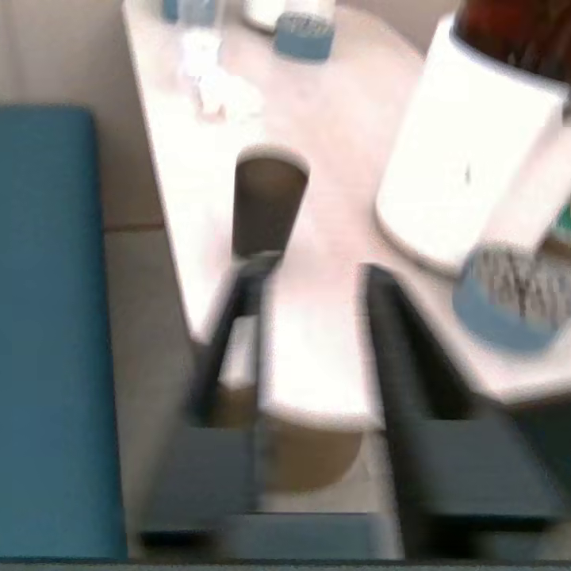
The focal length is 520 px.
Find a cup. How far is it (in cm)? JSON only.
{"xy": [270, 201], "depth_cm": 50.7}
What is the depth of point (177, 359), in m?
1.409
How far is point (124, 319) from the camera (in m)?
1.491
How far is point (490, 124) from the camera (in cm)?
49.9
